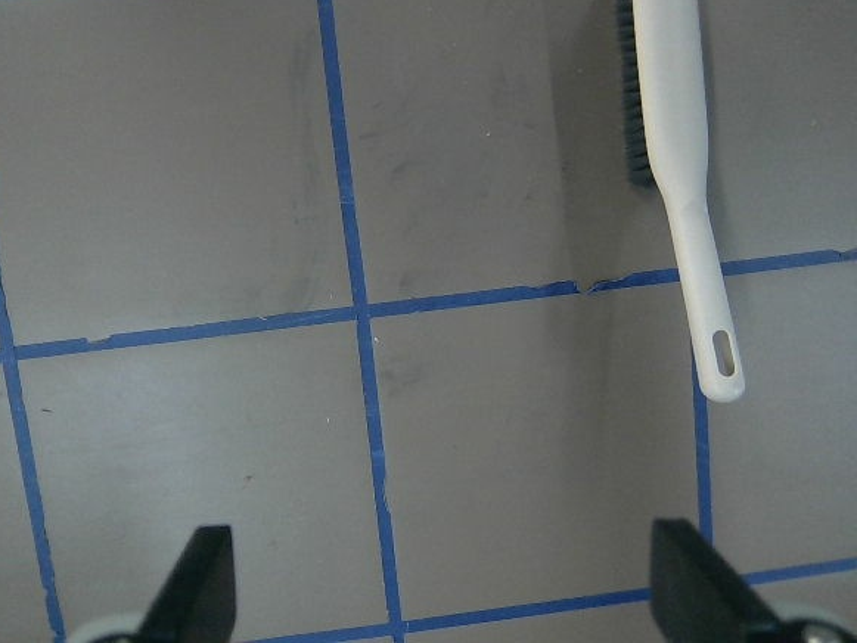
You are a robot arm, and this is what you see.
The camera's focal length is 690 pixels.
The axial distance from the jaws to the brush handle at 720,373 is 25.0cm.
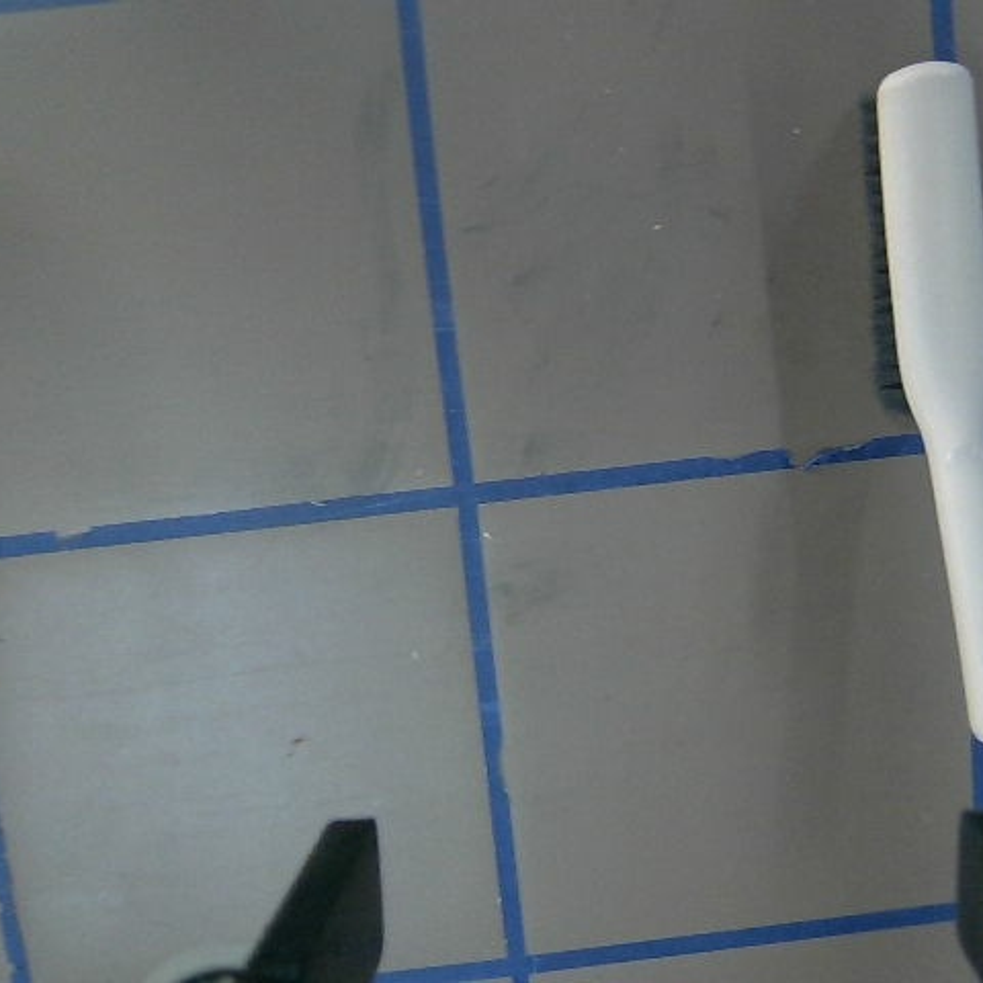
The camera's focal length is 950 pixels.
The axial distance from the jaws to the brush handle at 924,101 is 23.7cm.
